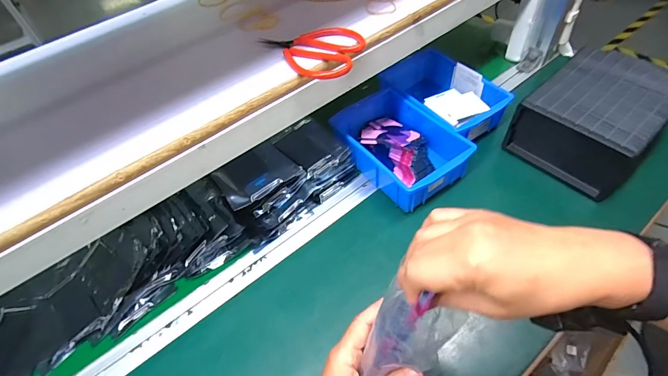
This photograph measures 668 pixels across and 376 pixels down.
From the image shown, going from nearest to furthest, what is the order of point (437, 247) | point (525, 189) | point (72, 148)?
point (437, 247)
point (72, 148)
point (525, 189)

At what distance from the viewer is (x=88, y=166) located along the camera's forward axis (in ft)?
1.44

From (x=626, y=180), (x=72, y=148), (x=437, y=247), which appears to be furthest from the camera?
(x=626, y=180)

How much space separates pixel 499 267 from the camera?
0.24m

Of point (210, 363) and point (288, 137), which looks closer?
point (210, 363)

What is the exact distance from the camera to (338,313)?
0.47m

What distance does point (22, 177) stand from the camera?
39.3 centimetres

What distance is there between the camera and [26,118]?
40.2cm

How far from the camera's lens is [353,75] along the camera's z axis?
45.8cm

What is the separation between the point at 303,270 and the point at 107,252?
0.27m

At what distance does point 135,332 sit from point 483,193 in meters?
0.59

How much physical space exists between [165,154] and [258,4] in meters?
0.28

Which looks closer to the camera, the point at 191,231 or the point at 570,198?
the point at 191,231

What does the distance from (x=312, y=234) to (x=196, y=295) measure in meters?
0.18

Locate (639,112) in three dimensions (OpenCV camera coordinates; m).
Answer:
(0.420, -0.103, 0.511)

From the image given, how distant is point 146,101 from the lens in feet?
1.59

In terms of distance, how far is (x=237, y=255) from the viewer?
52.6cm

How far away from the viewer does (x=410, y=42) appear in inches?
19.25

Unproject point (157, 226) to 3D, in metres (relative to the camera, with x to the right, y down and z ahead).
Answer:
(-0.243, 0.053, 0.511)

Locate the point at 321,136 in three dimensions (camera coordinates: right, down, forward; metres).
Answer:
(-0.019, -0.083, 0.597)

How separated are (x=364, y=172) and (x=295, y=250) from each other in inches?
6.37

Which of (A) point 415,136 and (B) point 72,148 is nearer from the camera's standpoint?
(B) point 72,148

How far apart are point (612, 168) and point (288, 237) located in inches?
18.80
